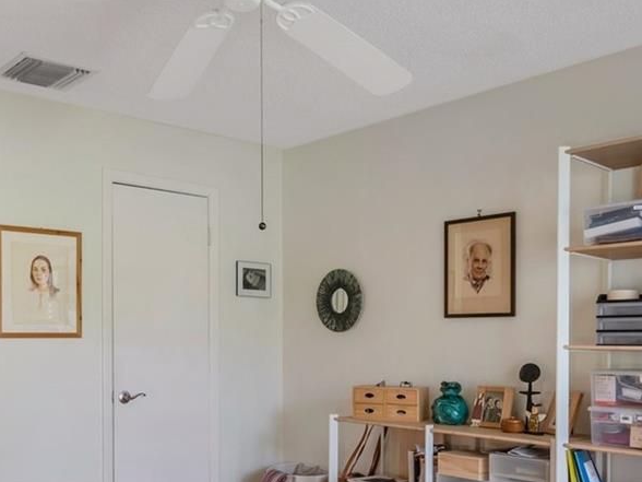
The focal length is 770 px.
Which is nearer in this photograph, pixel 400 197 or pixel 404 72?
pixel 404 72

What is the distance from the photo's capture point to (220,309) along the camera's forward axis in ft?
14.3

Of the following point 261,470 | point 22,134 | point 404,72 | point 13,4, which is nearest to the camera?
point 404,72

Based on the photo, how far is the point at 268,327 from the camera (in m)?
4.60

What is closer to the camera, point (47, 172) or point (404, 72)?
point (404, 72)

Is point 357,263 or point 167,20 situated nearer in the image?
point 167,20

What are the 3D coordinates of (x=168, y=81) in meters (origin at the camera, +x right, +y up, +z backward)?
(-0.48, 0.48, -2.45)

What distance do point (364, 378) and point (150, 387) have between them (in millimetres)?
1160

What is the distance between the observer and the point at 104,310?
384 centimetres

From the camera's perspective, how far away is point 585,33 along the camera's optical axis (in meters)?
3.15

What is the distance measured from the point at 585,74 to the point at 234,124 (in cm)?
177

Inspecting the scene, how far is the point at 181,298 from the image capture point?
13.7 feet

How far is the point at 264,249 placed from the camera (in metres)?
4.66

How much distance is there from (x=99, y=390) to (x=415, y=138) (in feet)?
6.76

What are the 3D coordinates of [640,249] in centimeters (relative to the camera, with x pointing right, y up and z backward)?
(117, -5, -300)

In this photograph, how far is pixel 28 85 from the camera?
3551 millimetres

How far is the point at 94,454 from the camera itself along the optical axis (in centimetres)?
372

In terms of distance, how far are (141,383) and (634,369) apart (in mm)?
2355

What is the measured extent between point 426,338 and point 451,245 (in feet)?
1.57

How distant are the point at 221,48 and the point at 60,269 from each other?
1.35 metres

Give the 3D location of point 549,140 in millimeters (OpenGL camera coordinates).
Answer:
(975, 408, -3537)

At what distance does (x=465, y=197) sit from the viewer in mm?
3829

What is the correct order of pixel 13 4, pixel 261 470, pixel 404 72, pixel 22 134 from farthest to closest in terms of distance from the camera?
pixel 261 470 > pixel 22 134 > pixel 13 4 > pixel 404 72
